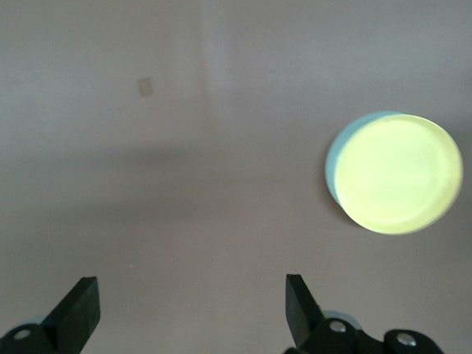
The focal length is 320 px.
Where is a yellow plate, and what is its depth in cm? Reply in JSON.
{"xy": [399, 174], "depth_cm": 49.5}
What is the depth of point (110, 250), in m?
0.569
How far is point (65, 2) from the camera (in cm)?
50.0
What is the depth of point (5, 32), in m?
0.515
